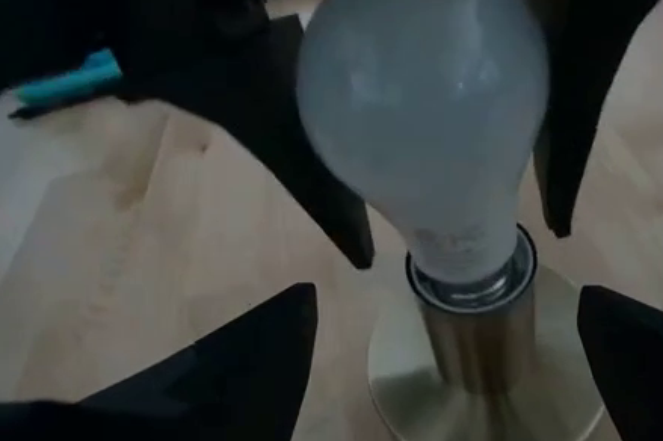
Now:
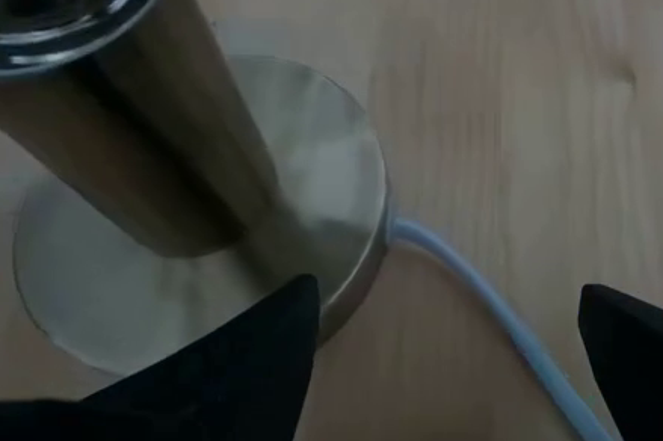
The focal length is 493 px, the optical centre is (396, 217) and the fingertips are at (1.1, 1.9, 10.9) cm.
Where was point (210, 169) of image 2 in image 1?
[512, 351]
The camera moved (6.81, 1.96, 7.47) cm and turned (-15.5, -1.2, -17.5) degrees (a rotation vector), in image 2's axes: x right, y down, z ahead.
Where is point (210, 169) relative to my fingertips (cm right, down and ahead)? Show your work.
Match in image 1: (512, 351)
Lens distortion: small
With the camera's turn undone = (512, 351) rotated by (15.5, 1.2, 17.5) degrees = (493, 245)
Shift in x = 493 - 210 = 283 px
Pixels from centre = 493 - 396 = 97 px
Depth = (focal length * move right - pixels from centre * move ahead) / shift = (493 * 6.81 - 97 * 7.47) / 283 = (3357.33 - 724.59) / 283 = 2632.74 / 283 = 9.3 cm
Right of the camera = (x - centre x) * depth / focal length = (210 - 396) * 9.3 / 493 = -3.5 cm
Down from the camera = (y - centre y) * depth / focal length = (169 - 217) * 9.3 / 493 = -0.9 cm
From the fingertips = (right, down, depth) - fingertips = (-3.5, -0.9, 9.3) - (1.1, 1.9, 10.9) = (-4.6, -2.8, -1.6) cm
Between the fingers? no
